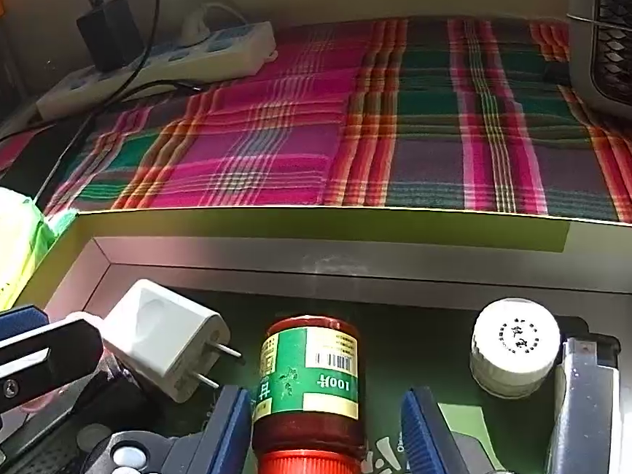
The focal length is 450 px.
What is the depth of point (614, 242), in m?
0.13
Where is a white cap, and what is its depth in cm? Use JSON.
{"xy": [513, 345], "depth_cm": 12.2}
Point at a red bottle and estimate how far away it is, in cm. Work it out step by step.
Location: (308, 416)
Opposite edges: (253, 422), (363, 422)
Size in pixels = 363 − 253 = 110 px
True size ≈ 2.9 cm
Distance from the camera = focal length × true size ÷ size in pixels = 450 × 2.9 ÷ 110 = 11.9 cm
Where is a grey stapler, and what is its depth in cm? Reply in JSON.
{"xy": [584, 423], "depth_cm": 11.0}
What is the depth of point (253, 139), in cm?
26.2
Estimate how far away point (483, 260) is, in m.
0.15
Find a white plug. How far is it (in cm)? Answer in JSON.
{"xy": [169, 338], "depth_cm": 14.5}
